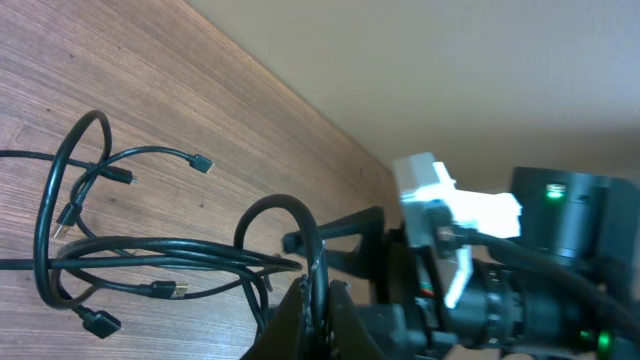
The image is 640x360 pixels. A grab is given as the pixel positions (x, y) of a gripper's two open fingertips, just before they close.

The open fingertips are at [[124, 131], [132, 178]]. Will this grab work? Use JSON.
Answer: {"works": true}

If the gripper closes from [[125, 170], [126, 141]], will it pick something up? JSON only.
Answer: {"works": true}

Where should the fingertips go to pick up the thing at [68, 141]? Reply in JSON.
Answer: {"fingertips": [[67, 120], [145, 160]]}

